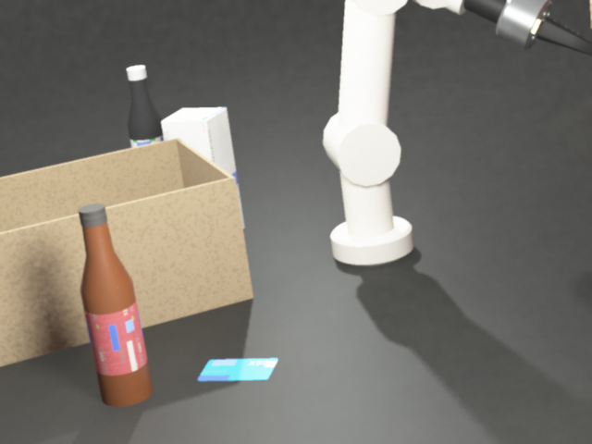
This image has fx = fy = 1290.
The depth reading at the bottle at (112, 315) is 1.44m.
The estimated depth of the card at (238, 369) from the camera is 1.53m.
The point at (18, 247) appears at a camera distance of 1.59m.
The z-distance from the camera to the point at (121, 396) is 1.47m.
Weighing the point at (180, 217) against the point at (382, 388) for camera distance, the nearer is the point at (382, 388).
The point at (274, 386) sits 1.47m from the camera.
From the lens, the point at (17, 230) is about 1.59m away.
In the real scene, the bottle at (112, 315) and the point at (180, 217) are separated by 0.26m, point to point.
